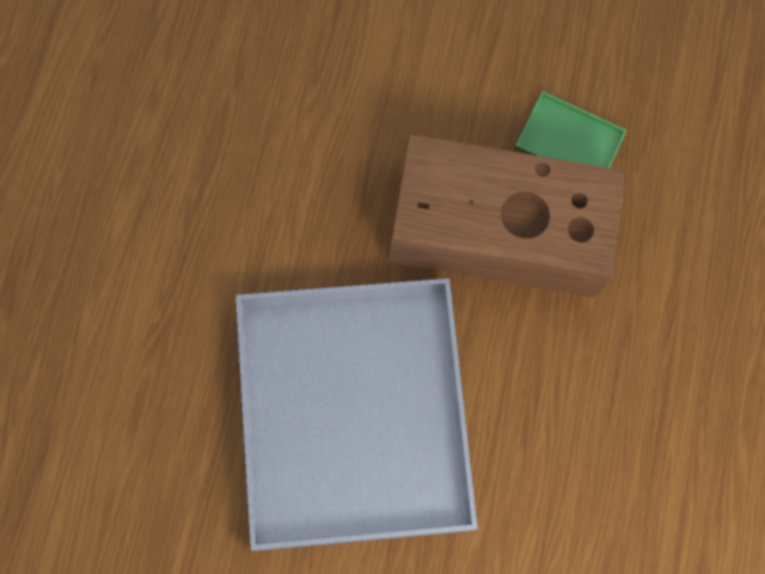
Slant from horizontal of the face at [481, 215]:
0°
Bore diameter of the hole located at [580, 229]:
1.0 in
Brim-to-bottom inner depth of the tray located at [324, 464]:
1.3 in
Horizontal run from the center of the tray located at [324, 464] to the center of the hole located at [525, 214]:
9.3 in
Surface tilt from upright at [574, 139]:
90°
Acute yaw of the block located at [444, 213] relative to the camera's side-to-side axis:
9°
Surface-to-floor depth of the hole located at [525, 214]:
1.0 in
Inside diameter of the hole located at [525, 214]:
1.8 in
